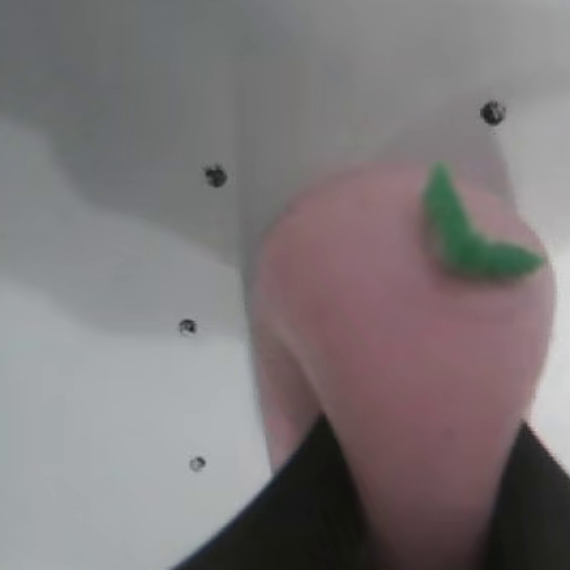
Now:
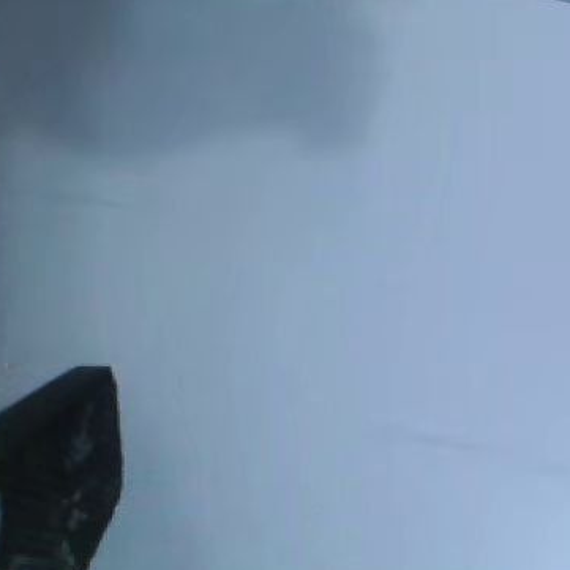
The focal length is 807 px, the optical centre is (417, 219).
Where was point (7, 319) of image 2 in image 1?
out of view
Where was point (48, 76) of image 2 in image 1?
out of view
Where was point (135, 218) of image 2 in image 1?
out of view
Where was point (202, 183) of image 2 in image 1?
out of view
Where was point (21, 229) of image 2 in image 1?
out of view
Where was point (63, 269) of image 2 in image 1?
out of view
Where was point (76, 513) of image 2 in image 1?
on the gripper
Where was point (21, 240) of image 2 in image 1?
out of view
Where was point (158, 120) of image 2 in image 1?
out of view
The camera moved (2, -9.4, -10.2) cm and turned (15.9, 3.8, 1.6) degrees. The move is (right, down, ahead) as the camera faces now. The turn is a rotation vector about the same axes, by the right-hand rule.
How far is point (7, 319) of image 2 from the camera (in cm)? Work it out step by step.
Match in image 1: out of view, so can't triangulate
Depth by eye: about 29.6 cm
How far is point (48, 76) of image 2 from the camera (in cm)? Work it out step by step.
Match in image 1: out of view, so can't triangulate
Depth by eye: about 30.6 cm
